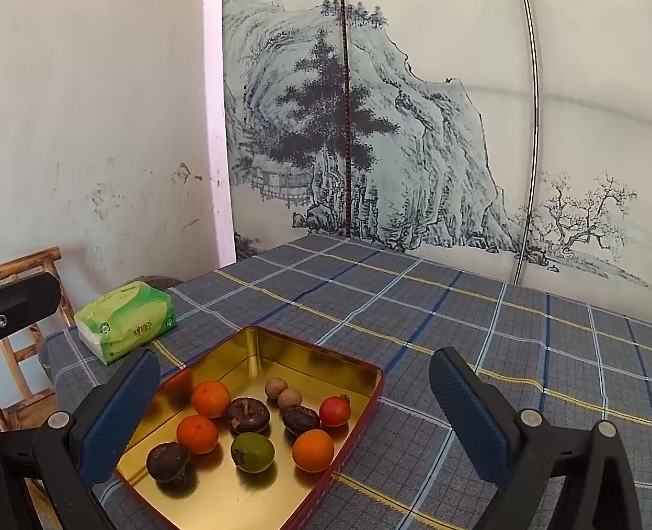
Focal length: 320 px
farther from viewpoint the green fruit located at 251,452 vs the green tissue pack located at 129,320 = green tissue pack
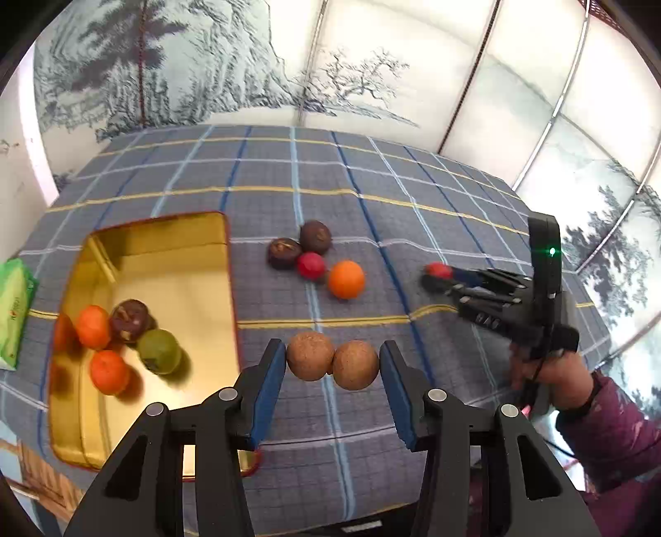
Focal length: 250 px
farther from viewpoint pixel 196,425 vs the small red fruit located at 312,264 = small red fruit located at 312,264
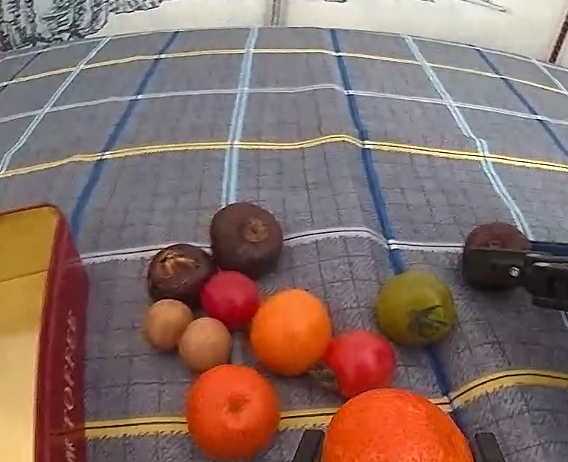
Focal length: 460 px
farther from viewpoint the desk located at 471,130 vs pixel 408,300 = desk located at 471,130
